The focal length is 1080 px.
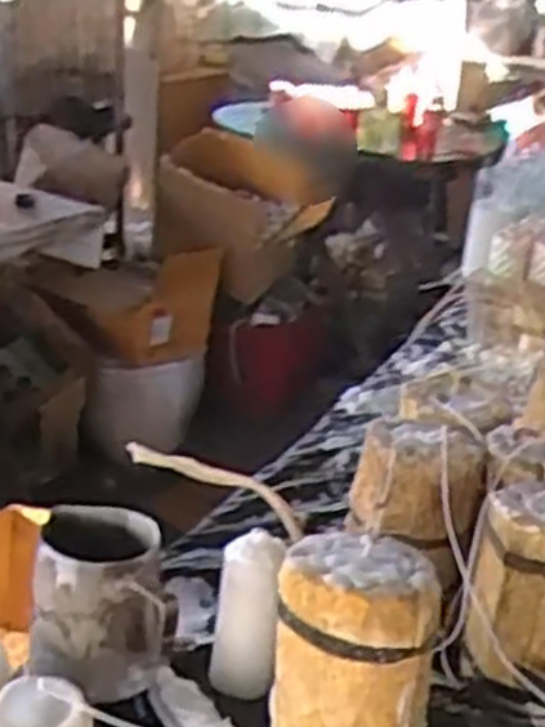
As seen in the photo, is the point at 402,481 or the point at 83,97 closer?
the point at 402,481

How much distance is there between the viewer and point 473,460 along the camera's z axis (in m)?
0.786

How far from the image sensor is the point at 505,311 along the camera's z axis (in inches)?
55.80

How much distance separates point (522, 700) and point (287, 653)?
0.664 feet

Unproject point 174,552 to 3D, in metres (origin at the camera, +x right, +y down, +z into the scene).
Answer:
(-0.081, 0.156, 0.883)

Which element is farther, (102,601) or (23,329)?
(23,329)

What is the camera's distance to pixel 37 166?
7.736ft

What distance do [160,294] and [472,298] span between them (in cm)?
109.4

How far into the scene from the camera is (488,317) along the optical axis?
142.7 cm

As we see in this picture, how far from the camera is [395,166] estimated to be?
2.795 meters

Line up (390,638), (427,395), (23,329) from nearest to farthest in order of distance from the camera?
(390,638) < (427,395) < (23,329)

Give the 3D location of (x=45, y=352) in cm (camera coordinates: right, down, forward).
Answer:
(-47.5, -2.1, 226.8)

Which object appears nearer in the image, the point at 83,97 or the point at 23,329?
the point at 23,329

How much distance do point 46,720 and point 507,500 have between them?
33.4 cm

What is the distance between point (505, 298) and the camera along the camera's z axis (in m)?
1.429

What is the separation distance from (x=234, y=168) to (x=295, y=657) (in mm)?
2029

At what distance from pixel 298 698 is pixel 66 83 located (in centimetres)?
225.3

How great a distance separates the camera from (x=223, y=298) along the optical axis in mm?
2604

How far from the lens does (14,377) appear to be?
7.119 ft

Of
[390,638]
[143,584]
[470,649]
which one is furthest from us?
[470,649]

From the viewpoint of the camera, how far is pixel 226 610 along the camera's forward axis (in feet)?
2.389

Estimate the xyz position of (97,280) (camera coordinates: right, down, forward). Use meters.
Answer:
(-0.384, -0.179, 2.396)

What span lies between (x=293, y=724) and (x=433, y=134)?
93.00 inches
